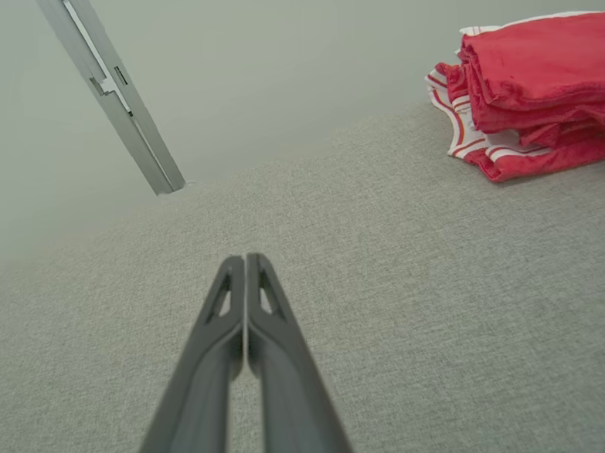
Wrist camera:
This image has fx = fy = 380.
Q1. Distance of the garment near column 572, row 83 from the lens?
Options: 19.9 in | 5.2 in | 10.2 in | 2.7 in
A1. 10.2 in

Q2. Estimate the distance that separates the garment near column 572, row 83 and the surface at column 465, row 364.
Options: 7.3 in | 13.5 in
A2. 7.3 in

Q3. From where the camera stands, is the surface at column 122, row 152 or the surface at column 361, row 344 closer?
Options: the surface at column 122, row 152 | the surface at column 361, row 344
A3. the surface at column 361, row 344

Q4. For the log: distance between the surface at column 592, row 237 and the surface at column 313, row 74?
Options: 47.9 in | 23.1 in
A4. 23.1 in

